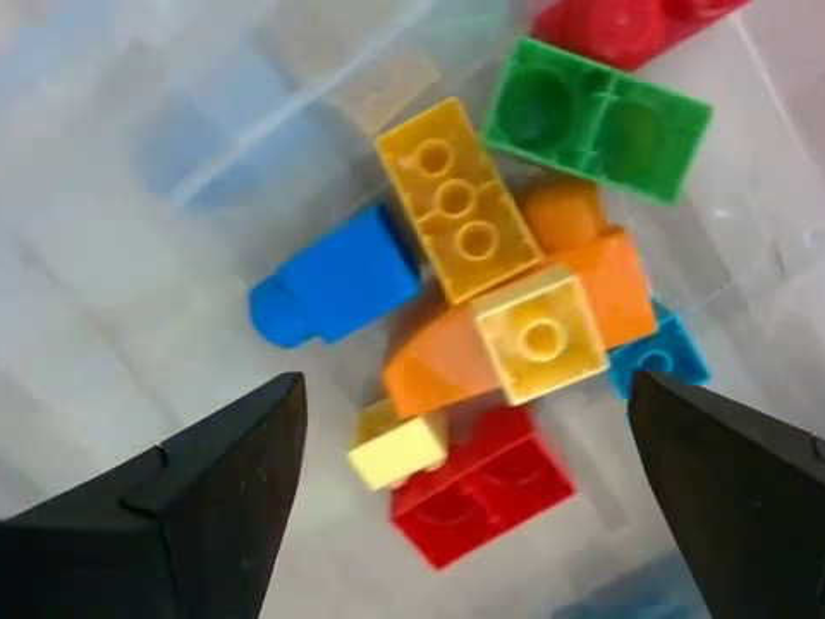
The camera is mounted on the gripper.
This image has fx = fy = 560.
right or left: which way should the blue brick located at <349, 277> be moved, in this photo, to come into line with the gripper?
right

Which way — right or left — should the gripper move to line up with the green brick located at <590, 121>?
right

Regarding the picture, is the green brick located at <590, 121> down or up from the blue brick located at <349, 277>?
up

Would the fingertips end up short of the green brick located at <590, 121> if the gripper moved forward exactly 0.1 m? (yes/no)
no

